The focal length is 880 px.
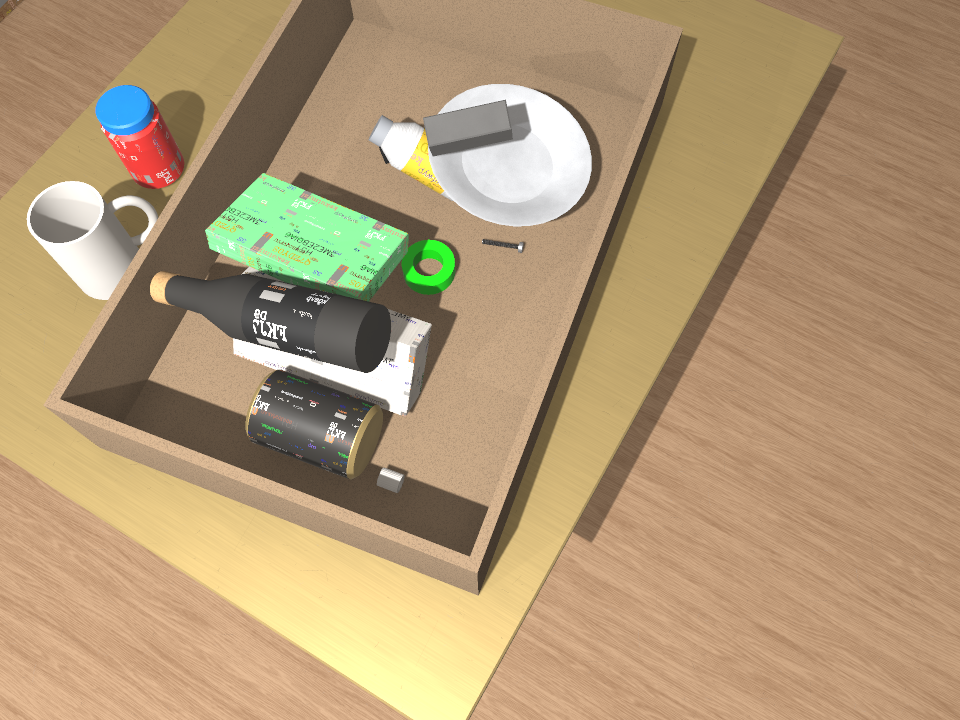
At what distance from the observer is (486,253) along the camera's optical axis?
0.947 metres

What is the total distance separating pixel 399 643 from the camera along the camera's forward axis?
79.2 centimetres

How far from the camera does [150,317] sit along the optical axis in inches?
33.72

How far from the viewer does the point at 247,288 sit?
76.6 cm

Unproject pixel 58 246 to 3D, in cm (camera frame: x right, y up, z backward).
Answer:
(-39.8, 10.7, -83.0)

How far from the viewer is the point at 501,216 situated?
2.933ft

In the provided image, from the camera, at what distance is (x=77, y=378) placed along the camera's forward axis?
0.774 m

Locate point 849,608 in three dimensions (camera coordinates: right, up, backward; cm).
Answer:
(69.6, -46.8, -165.6)

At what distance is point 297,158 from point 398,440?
35.9 centimetres

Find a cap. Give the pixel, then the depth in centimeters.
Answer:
(390,480), 83.0 centimeters

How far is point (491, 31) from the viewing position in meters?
1.010

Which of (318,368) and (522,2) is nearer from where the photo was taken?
(318,368)

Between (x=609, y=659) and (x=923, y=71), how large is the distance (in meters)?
1.611

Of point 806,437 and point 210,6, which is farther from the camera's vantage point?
point 806,437

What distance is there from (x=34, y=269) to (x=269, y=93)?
12.46 inches

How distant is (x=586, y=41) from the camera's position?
970mm

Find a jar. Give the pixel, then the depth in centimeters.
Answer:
(140, 136), 90.3 centimeters

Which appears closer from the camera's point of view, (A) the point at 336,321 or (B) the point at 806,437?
(A) the point at 336,321

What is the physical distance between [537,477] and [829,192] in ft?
4.839
